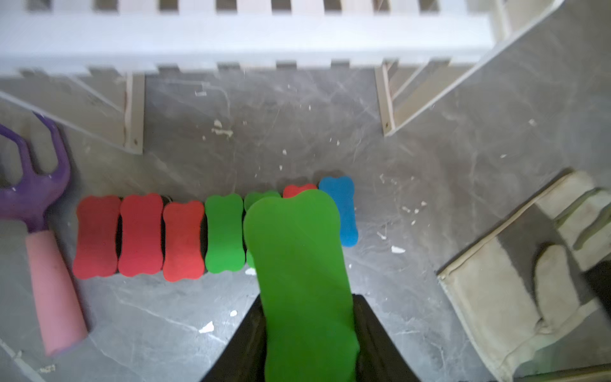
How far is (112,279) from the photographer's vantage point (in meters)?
0.211

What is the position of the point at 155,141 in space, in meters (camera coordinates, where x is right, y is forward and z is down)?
(-0.166, 0.234, -0.045)

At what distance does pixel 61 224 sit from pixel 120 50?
21.7cm

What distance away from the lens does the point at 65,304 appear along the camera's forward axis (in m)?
0.190

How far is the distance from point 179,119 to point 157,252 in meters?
0.135

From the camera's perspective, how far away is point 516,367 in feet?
0.773

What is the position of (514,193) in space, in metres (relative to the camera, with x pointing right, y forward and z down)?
(0.266, 0.271, 0.010)

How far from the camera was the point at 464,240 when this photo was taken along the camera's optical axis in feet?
0.837

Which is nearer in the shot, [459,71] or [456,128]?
[459,71]

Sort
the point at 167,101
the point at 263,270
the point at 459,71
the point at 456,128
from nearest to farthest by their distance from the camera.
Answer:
the point at 263,270 → the point at 459,71 → the point at 167,101 → the point at 456,128

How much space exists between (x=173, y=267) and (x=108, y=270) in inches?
2.25

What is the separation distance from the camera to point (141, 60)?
104 mm

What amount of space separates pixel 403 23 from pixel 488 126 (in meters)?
0.249

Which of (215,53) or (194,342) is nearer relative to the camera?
(215,53)

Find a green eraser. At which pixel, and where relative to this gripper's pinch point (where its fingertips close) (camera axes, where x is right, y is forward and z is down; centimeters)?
(298, 264), offset (-0.3, -1.6, -2.3)

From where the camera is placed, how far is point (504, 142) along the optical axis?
28.0 centimetres

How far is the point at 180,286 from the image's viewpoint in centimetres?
21.7

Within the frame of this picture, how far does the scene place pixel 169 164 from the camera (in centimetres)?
23.2
